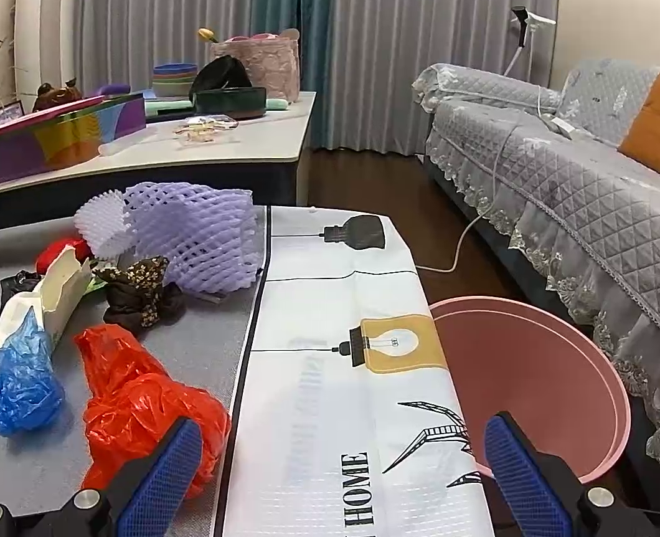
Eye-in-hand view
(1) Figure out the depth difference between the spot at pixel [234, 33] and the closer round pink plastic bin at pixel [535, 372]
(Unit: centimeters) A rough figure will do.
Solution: 142 centimeters
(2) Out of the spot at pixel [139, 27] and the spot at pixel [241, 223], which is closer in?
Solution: the spot at pixel [241, 223]
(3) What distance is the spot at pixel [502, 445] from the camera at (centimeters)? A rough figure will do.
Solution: 9 centimeters
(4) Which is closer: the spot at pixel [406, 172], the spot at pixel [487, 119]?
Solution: the spot at pixel [487, 119]
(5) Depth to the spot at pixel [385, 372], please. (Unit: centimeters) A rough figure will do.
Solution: 25 centimeters
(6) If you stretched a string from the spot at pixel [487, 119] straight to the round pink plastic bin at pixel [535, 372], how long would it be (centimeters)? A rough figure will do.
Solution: 93 centimeters
